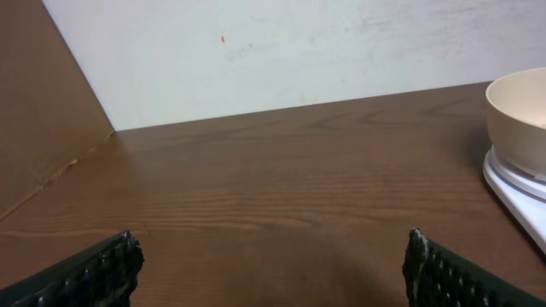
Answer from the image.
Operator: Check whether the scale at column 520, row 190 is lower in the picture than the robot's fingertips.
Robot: No.
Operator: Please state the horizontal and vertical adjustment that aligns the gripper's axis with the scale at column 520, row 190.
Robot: You'd move 23.1 cm right and 7.1 cm down.
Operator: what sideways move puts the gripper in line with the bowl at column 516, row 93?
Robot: Just about 28.1 cm right.
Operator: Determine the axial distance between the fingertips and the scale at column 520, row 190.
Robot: Around 14.5 cm to go.
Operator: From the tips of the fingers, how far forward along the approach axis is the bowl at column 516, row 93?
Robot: It's 24.6 cm.
